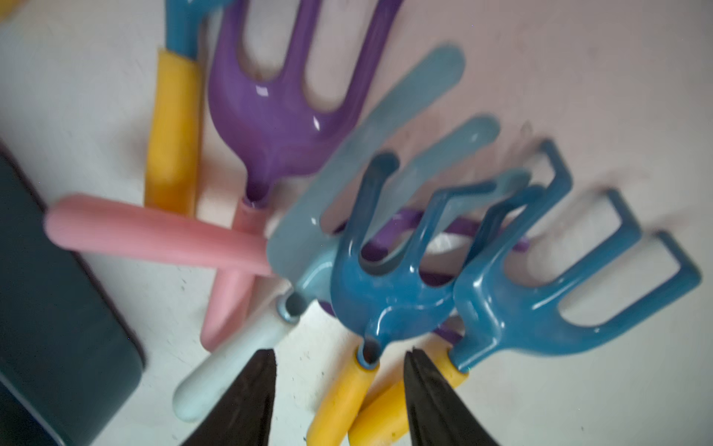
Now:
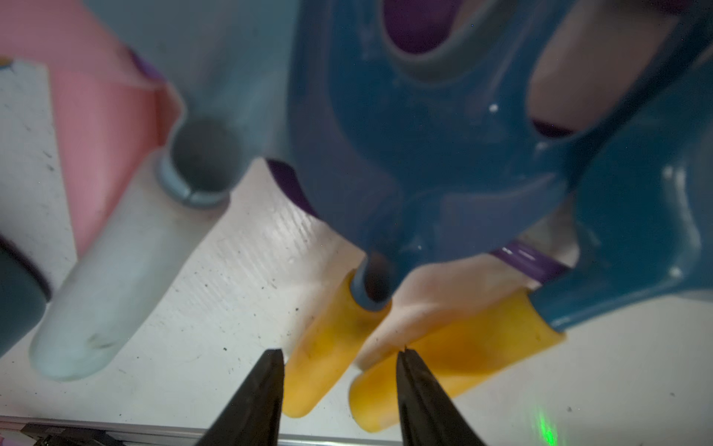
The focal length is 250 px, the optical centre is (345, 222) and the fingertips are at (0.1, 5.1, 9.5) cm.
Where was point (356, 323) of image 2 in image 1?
[361, 377]
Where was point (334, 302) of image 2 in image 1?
[347, 365]
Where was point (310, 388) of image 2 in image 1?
[333, 428]
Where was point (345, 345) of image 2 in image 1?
[355, 392]
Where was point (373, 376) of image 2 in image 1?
[366, 415]
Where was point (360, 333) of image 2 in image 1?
[363, 384]
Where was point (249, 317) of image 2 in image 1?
[289, 381]
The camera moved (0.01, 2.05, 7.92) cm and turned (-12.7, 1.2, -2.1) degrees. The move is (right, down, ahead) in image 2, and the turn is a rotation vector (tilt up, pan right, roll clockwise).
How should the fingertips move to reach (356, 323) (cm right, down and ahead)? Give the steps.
Same point in image 1: (361, 377)
Lens distortion: small, but non-square pixels can throw off triangulation
Estimated depth ≈ 8.4 cm
Right of the camera ≈ 0.4 cm
Down from the camera ≈ 3.2 cm
Offset = (right, down, depth) - fingertips = (0.4, 3.2, 8.4) - (0.1, 5.1, 9.5) = (0.3, -1.9, -1.1) cm
Is that point where the fingertips would close? no
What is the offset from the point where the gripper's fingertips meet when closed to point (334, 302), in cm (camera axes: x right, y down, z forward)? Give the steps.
Same point in image 1: (347, 365)
Lens distortion: small
Without the rotation = (347, 365) rotated by (12.7, -1.2, 2.1) degrees = (338, 299)
Disparity in x = 338 - 334 = 4 px, too small to triangulate
Estimated depth ≈ 8.8 cm
Right of the camera ≈ -0.4 cm
Down from the camera ≈ 2.6 cm
Offset = (right, down, depth) - fingertips = (-0.4, 2.6, 8.8) - (0.1, 5.1, 9.5) = (-0.5, -2.5, -0.7) cm
Is that point where the fingertips would close? no
